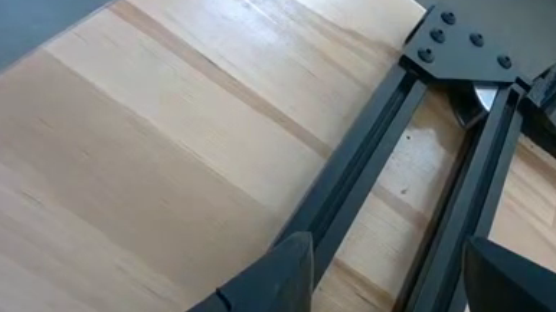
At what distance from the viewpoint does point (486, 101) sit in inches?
9.88

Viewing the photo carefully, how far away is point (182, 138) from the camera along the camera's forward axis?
211mm

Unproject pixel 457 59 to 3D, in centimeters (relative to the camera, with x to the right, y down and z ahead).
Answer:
(10.3, -5.5, 25.7)

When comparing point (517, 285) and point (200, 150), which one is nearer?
point (517, 285)

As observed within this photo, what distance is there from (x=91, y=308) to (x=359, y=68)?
6.67 inches

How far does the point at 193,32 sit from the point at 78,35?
0.05 metres

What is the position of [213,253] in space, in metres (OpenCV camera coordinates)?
(-0.025, 0.039, 0.190)

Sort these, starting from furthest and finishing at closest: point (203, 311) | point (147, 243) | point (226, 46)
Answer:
point (226, 46), point (147, 243), point (203, 311)

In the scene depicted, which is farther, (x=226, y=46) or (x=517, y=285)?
(x=226, y=46)

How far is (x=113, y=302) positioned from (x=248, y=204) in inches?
2.47

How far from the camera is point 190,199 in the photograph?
0.653ft

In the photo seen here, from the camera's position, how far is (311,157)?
220 mm

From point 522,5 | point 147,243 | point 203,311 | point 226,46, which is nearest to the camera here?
point 203,311

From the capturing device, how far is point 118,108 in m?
0.21

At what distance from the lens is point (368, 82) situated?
0.25 m

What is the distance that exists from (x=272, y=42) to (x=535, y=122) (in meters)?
0.16

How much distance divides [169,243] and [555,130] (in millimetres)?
225

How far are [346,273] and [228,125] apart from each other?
0.280 ft

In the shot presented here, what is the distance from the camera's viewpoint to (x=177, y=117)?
215 mm

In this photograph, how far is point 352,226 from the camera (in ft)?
0.69

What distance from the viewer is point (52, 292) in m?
0.17

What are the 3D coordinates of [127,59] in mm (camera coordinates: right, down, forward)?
(-67, -43, 223)

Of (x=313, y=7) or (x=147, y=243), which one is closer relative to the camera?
(x=147, y=243)
